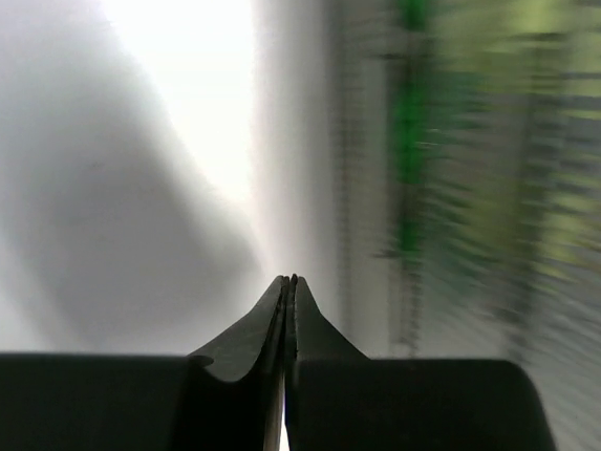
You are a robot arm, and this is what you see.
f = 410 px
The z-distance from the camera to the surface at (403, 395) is 3.2 centimeters.
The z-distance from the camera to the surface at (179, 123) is 16.5 centimeters.
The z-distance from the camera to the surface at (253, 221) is 18.8 centimeters.
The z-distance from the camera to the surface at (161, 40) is 15.4 centimeters.
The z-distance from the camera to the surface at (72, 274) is 16.8 centimeters.
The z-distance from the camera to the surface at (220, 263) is 18.9 centimeters.
